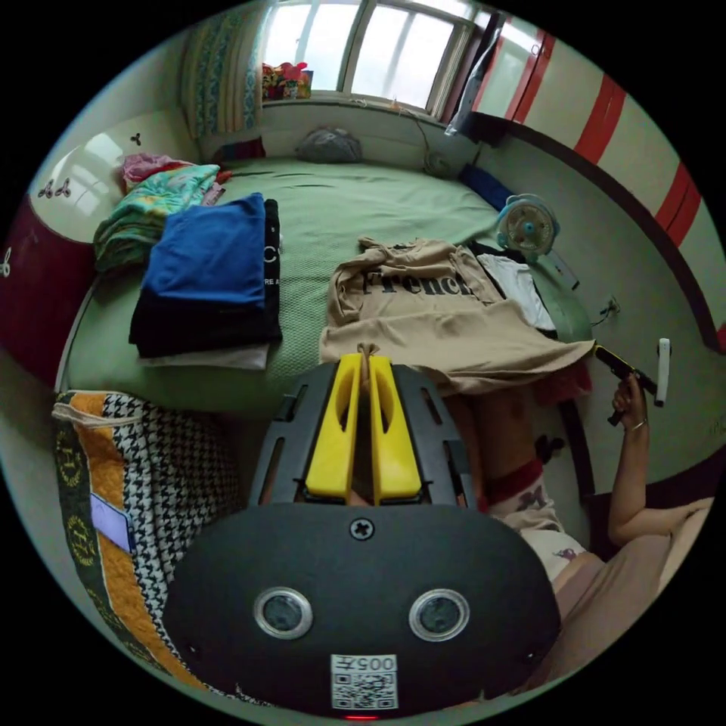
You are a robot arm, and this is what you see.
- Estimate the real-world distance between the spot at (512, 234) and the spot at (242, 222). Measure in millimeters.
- 1040 millimeters.
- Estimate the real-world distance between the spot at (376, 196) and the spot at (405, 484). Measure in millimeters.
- 1039 millimeters.
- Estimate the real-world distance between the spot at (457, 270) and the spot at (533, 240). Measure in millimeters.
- 561 millimeters.
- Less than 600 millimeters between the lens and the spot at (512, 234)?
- No.
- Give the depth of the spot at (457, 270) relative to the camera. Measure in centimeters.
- 57.1 centimeters.
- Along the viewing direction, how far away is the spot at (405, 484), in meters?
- 0.064 meters.
